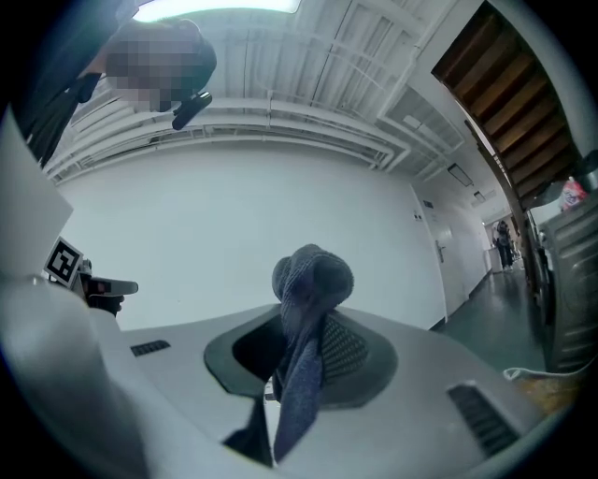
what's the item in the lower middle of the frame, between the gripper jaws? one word Cloth
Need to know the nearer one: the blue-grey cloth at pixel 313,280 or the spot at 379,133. The blue-grey cloth at pixel 313,280.
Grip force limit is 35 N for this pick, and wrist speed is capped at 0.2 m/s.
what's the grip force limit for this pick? The grip force limit is 35 N.
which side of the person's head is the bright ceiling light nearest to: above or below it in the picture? The bright ceiling light is above the person's head in the picture.
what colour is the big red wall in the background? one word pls White
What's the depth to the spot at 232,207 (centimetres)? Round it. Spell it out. One hundred four centimetres.
